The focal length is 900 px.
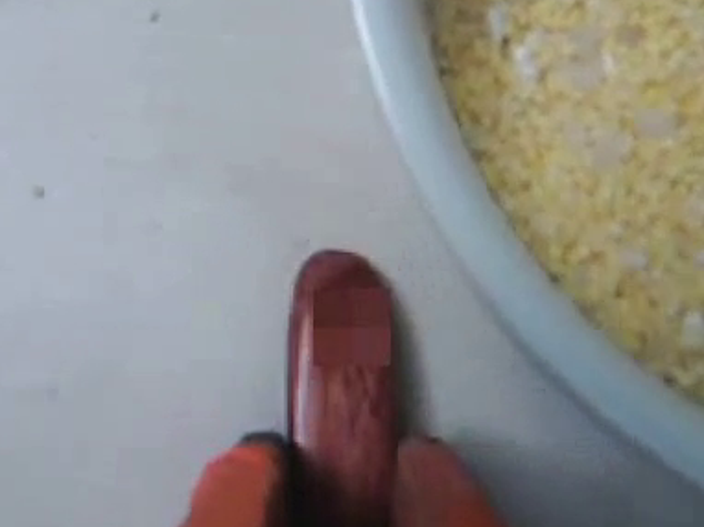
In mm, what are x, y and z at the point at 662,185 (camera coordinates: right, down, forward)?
(31, -8, 91)

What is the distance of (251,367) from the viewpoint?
0.408ft

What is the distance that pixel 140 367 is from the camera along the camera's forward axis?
123 millimetres

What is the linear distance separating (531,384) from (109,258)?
6.1 cm

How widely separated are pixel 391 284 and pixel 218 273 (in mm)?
24

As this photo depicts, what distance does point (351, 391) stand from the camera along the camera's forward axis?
0.367 feet

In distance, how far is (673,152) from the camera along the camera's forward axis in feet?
0.300

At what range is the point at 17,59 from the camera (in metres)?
0.122

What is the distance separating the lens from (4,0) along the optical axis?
0.122 m

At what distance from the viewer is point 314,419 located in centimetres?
11.1

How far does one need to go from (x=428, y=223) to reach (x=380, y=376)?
1.00 inches

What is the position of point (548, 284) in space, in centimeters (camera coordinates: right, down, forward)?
(1.7, 0.2, 8.0)

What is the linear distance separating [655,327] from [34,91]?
0.085 metres

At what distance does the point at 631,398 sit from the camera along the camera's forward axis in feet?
0.255

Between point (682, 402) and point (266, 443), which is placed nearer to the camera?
point (682, 402)

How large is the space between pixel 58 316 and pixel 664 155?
0.079 metres

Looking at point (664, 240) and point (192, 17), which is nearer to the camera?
point (664, 240)

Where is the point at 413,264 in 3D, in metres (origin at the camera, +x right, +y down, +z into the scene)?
(0.009, 0.000, 0.127)

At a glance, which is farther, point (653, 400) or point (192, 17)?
point (192, 17)

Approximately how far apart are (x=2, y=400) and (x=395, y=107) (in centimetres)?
7.3

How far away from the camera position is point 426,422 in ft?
0.417
